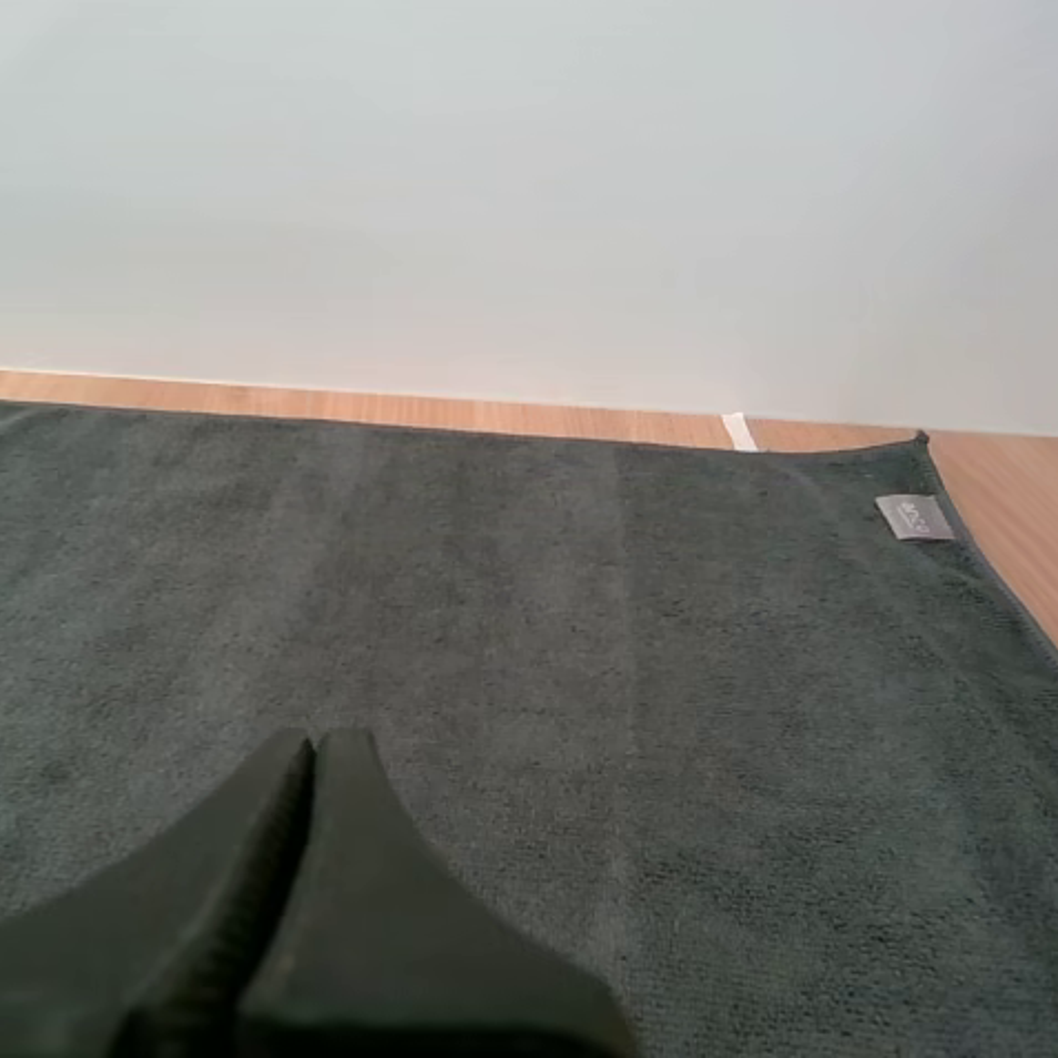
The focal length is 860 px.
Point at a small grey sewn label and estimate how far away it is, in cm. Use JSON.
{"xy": [912, 515], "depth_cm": 39.9}
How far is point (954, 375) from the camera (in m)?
0.454
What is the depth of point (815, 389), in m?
0.464
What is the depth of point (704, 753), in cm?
28.1
